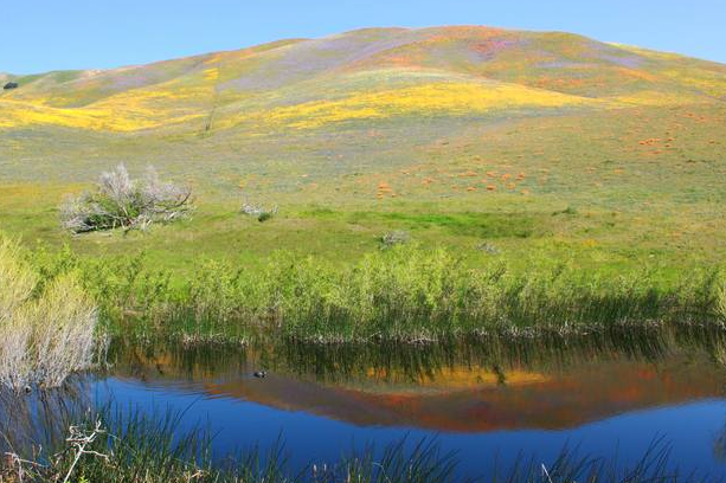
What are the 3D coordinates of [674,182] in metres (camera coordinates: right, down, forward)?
(15.84, -2.99, 37.73)

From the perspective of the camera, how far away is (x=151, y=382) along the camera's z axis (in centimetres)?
1427

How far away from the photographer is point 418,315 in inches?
672

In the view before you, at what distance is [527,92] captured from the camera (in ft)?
250

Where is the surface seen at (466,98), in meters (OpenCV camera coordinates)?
(10.26, -14.25, 73.05)

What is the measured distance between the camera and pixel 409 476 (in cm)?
870

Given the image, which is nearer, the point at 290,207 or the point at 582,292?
the point at 582,292

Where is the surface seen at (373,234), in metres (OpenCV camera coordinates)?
(0.40, -0.25, 28.00)

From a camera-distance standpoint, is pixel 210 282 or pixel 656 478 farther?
pixel 210 282

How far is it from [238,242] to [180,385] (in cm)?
1343

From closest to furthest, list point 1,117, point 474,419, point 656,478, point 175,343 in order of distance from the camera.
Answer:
1. point 656,478
2. point 474,419
3. point 175,343
4. point 1,117

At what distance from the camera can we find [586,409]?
1332cm

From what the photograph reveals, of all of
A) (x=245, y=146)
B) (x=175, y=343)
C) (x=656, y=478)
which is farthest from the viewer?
(x=245, y=146)

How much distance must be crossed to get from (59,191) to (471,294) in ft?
106

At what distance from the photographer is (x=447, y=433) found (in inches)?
468

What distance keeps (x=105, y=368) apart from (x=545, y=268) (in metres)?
12.0

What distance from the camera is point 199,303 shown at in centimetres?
1744

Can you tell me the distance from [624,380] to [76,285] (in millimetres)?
11118

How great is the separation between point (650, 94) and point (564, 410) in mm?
74487

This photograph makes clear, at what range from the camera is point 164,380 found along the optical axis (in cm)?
1446

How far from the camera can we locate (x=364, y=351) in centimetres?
1647

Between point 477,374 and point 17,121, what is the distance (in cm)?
7481

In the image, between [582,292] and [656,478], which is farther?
[582,292]
